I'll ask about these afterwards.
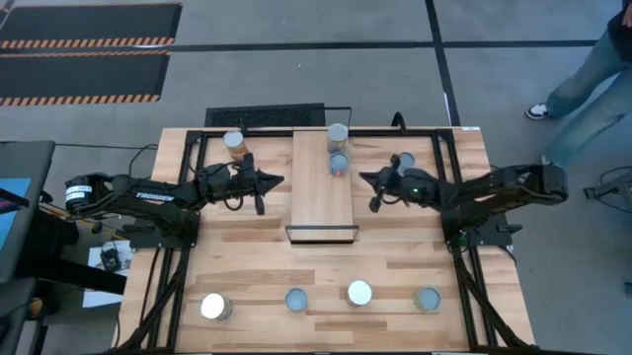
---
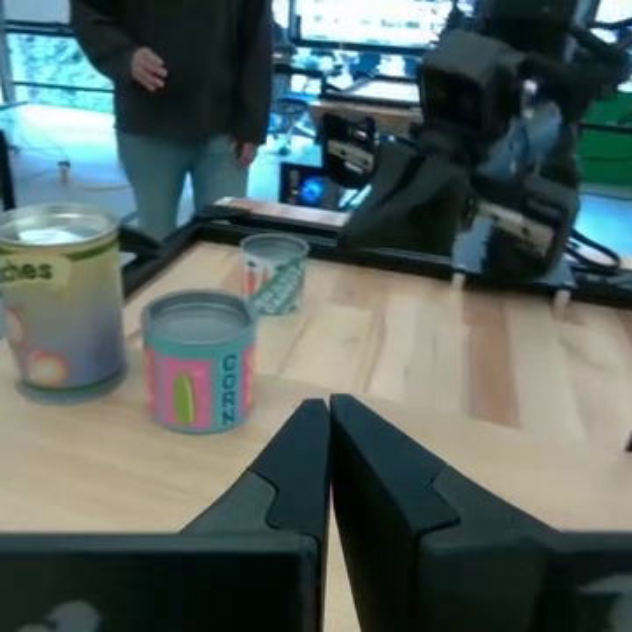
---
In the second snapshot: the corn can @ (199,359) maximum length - 8.1cm
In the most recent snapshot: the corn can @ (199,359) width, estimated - 5.6cm
